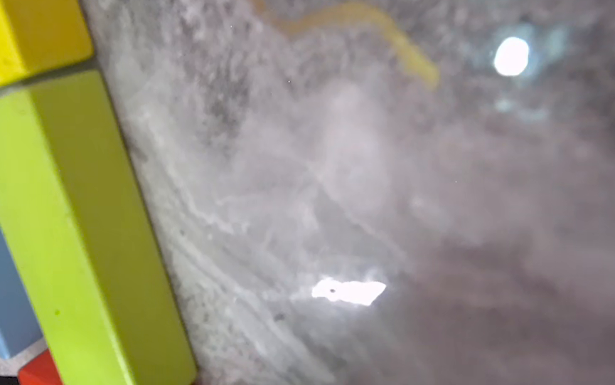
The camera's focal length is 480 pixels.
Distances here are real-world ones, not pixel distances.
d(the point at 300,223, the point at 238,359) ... 3.4 cm.
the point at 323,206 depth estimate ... 6.6 cm.
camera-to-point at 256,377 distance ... 8.7 cm.
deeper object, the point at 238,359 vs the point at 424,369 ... The point at 238,359.
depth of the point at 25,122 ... 7.0 cm.
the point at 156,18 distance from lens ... 6.9 cm.
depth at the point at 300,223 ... 6.9 cm.
